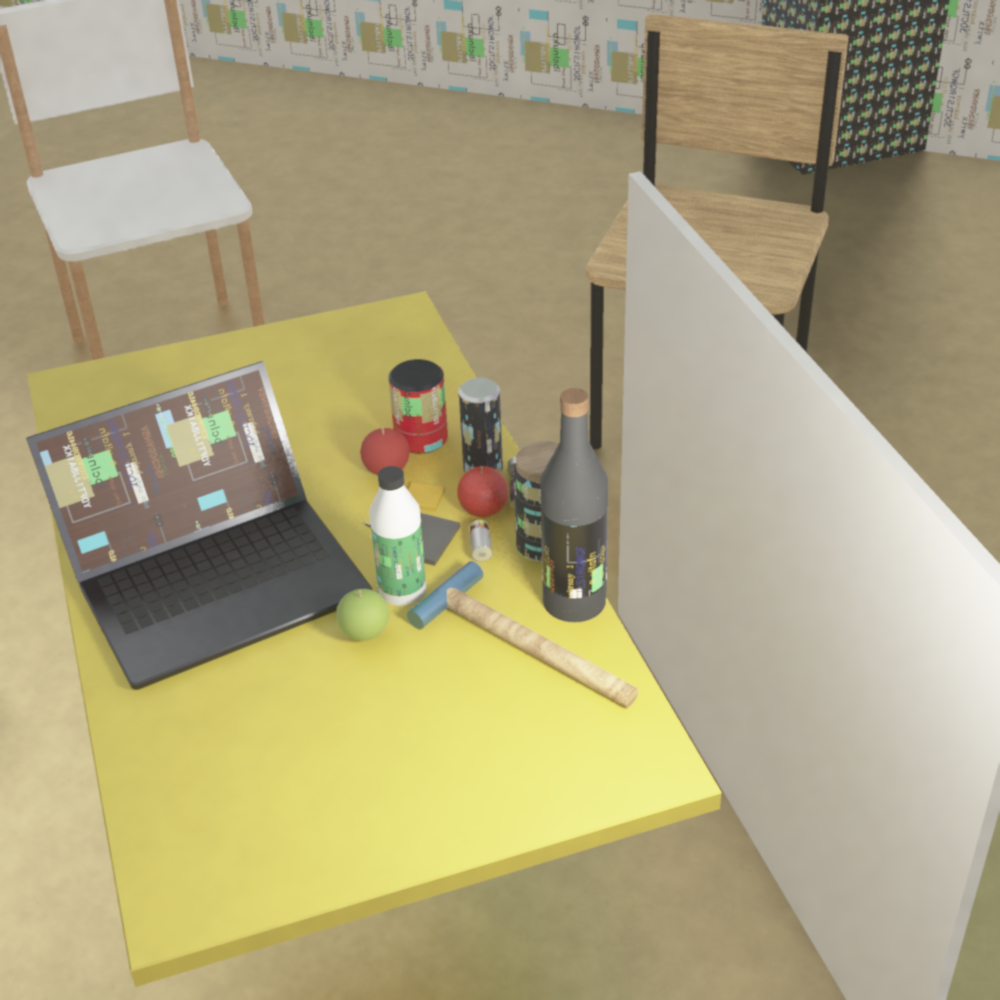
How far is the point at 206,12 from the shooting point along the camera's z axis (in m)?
5.033

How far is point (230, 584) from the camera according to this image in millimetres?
1813

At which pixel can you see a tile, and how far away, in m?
[426, 495], 1.944 m

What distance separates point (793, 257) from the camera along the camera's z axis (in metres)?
3.102

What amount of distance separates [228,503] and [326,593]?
0.199 m

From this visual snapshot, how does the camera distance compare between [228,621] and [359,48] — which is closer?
[228,621]

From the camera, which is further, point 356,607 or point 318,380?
point 318,380

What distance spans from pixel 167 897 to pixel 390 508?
0.492 meters

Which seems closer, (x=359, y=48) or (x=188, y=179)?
(x=188, y=179)

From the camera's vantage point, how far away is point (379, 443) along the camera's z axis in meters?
1.949

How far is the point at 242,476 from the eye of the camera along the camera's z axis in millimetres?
1898

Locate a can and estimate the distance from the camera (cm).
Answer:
[419, 404], 196.6 cm

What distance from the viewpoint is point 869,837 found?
2.068 m

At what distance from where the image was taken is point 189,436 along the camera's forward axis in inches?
73.42

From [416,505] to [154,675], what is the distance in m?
0.356

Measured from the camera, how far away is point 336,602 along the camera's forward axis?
1784mm

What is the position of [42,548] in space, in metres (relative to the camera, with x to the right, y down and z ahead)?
(-0.972, 0.103, 3.169)

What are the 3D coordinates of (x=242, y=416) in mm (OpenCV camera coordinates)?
(-326, -106, 1890)

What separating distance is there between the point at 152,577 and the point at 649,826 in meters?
0.687
